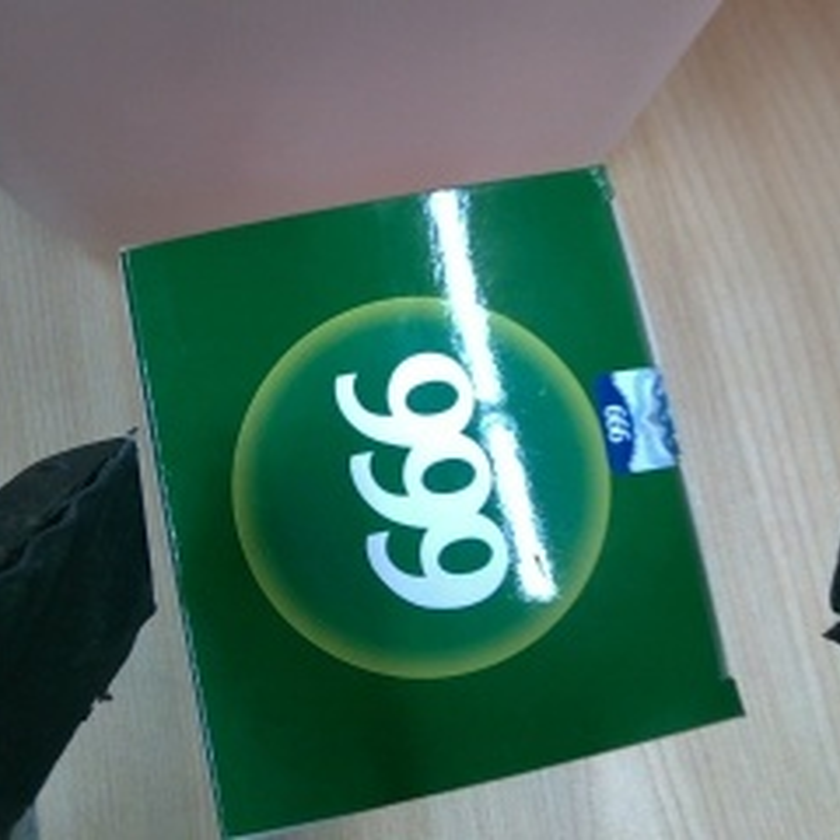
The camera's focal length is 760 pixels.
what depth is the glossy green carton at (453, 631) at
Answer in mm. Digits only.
108
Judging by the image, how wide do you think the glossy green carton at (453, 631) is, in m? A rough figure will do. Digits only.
0.08
